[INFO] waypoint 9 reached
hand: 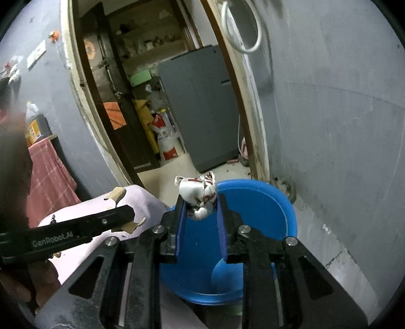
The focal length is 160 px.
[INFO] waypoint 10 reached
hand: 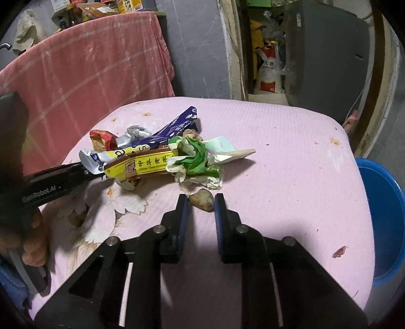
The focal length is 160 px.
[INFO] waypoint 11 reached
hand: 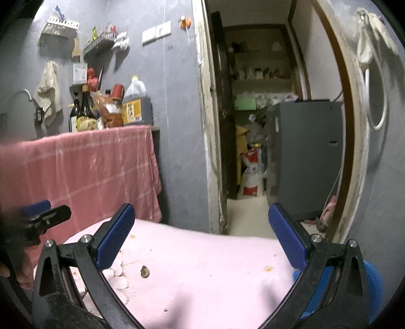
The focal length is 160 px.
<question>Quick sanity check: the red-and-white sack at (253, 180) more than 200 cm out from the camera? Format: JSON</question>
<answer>{"estimate": false}</answer>
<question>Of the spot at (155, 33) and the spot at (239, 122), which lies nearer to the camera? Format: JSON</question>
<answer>{"estimate": "spot at (155, 33)"}</answer>
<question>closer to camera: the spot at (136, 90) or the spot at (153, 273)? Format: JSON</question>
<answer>{"estimate": "spot at (153, 273)"}</answer>
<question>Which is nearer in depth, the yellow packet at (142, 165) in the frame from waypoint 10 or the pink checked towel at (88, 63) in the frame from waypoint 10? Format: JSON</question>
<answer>{"estimate": "yellow packet"}</answer>
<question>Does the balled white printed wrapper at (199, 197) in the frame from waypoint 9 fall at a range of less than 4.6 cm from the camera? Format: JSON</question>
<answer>{"estimate": false}</answer>
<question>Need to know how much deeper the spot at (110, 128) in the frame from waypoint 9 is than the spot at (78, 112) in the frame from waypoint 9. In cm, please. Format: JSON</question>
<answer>{"estimate_cm": 16.5}</answer>
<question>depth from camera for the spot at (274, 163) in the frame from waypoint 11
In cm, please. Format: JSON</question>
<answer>{"estimate_cm": 108.2}</answer>
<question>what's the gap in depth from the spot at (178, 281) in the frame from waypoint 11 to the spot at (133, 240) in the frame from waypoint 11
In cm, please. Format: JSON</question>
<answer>{"estimate_cm": 9.3}</answer>
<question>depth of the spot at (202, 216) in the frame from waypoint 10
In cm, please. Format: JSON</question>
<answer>{"estimate_cm": 11.3}</answer>
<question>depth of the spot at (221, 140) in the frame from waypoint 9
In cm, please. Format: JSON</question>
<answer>{"estimate_cm": 110.6}</answer>
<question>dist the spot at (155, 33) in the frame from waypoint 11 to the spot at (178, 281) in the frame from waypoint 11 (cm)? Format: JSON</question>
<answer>{"estimate_cm": 93.3}</answer>
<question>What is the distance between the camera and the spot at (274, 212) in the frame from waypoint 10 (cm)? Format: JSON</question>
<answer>{"estimate_cm": 10.1}</answer>
